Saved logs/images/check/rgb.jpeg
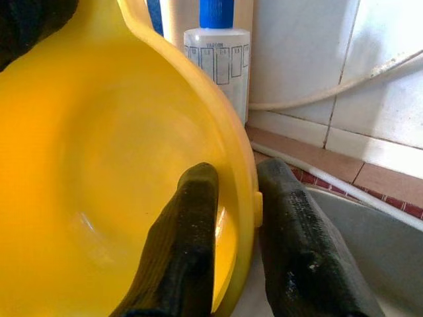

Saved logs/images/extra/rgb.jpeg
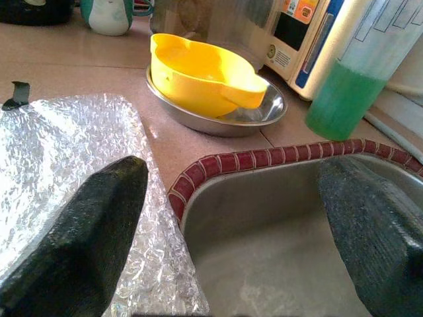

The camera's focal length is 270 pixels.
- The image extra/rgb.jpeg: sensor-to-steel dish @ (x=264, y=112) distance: 31.2 cm
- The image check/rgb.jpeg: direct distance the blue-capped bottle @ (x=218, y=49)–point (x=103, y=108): 12.3 cm
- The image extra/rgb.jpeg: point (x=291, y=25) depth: 35.3 cm
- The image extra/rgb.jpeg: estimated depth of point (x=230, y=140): 27.5 cm
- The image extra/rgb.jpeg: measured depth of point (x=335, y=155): 31.6 cm
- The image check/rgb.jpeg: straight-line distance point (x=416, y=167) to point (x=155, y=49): 36.2 cm
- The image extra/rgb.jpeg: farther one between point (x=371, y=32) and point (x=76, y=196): point (x=371, y=32)
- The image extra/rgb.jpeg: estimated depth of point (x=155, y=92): 25.8 cm
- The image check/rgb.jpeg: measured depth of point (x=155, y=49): 7.6 cm
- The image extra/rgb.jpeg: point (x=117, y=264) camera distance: 7.3 cm
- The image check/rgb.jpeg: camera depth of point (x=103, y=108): 13.2 cm
